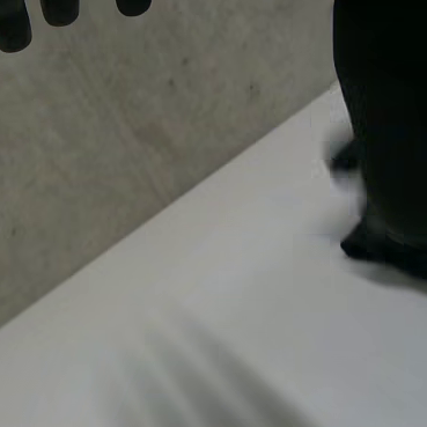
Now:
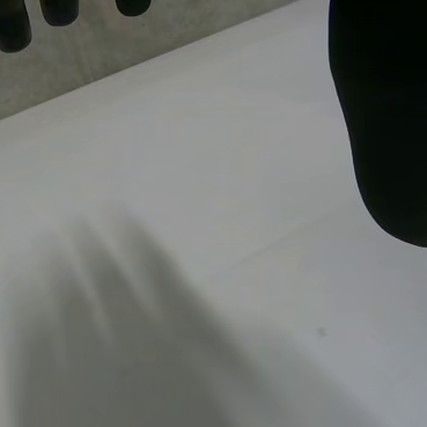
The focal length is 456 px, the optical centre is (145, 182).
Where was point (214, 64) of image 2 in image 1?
[305, 164]
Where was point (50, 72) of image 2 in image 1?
[126, 204]
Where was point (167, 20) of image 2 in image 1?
[230, 123]
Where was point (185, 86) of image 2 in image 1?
[286, 198]
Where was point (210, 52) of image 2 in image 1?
[291, 149]
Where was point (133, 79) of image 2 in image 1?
[216, 195]
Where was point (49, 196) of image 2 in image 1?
[191, 381]
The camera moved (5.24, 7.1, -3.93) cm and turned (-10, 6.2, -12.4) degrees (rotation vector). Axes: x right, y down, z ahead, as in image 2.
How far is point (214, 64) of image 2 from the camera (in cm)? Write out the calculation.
Match in image 1: (305, 164)
Lens distortion: small
Without the rotation = (305, 164) rotated by (10, -6.2, 12.4) degrees = (262, 115)
Disparity in y = 115 − 64 = 51 px
Pixels from centre = 115 − 182 = -67 px
Depth = (focal length × move down − pixels from centre × move ahead) / disparity = (456 × 7.1 − (-67) × (-3.93)) / 51 = (3237.6 − 263.31) / 51 = 2974.29 / 51 = 58.3 cm
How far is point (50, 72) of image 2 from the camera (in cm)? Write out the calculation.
Match in image 1: (126, 204)
Lens distortion: small
Without the rotation = (126, 204) rotated by (10, -6.2, 12.4) degrees = (80, 114)
Disparity in y = 114 − 72 = 42 px
Pixels from centre = 114 − 182 = -68 px
Depth = (focal length × move down − pixels from centre × move ahead) / disparity = (456 × 7.1 − (-68) × (-3.93)) / 42 = (3237.6 − 267.24) / 42 = 2970.36 / 42 = 70.7 cm
